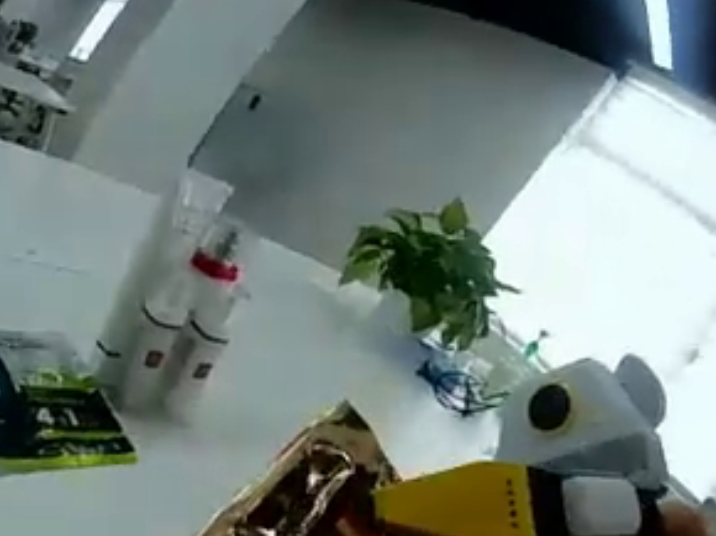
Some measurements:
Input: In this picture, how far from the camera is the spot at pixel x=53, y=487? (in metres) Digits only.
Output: 0.25
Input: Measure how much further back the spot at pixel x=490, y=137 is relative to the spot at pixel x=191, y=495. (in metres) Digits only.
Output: 2.50
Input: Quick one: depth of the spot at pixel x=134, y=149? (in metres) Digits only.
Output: 2.75
